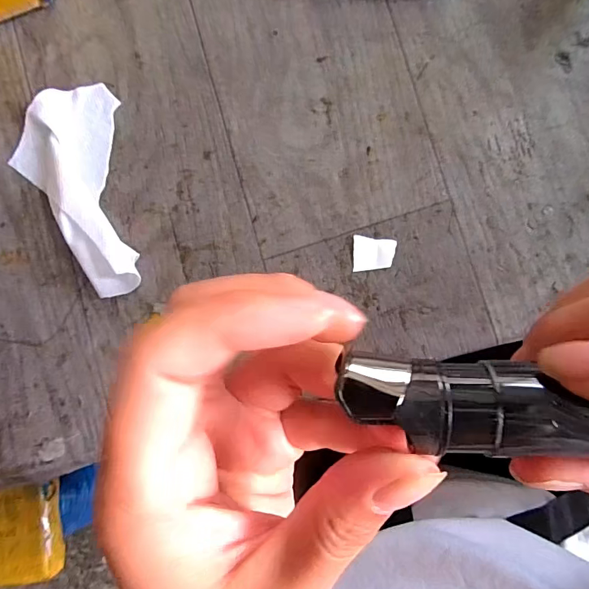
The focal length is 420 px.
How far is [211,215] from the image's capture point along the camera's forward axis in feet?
0.95

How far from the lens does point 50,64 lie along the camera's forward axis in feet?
1.05

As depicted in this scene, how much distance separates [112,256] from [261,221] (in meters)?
0.10

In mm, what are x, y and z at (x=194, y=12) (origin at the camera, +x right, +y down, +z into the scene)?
(-67, -192, 307)

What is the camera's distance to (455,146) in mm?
268

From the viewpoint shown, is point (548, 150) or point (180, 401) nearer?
point (180, 401)

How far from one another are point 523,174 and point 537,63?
0.235 ft

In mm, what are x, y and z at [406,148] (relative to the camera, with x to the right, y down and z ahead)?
(73, -94, 274)

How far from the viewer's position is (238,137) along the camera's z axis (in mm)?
294

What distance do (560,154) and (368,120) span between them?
123mm

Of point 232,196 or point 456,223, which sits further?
point 232,196

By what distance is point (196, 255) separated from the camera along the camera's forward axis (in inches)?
11.42

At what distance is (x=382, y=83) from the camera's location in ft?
0.92

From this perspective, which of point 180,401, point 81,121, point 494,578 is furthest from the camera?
point 81,121

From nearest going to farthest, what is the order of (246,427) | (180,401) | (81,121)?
(180,401) < (246,427) < (81,121)

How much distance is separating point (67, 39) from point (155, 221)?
0.15 metres

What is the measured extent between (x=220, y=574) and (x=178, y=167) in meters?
0.25

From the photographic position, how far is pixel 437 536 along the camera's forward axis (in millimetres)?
295

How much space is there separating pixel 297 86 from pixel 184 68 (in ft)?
0.26

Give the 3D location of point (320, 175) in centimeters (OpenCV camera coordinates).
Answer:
(1.8, -7.8, 28.1)

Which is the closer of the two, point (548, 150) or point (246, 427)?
point (246, 427)

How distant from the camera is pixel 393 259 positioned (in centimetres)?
26.7

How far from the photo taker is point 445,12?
277 mm
